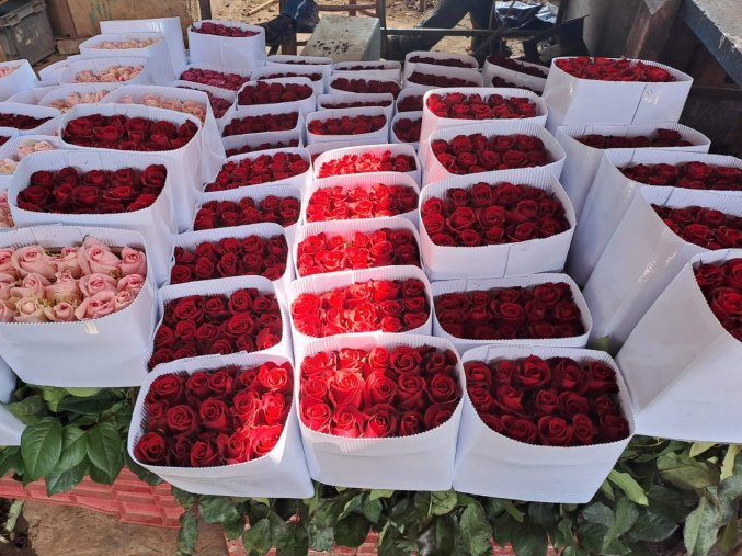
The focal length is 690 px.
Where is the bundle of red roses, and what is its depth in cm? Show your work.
Position in the image: (547, 399)
Edge pixels: (468, 386), (624, 415)
Span in the image = √((624 - 468)² + (415 - 386)²) = 159 px
Physical span ≈ 18.8 cm
Depth = focal length · physical span / span in the image = 690 · 18.8 / 159 = 81.6 cm
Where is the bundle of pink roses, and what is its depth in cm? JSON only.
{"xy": [59, 282], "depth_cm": 92.7}
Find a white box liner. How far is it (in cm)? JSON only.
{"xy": [72, 339], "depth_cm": 86.7}
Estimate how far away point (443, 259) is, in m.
0.958
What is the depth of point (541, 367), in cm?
84.6
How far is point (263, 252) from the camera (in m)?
1.047
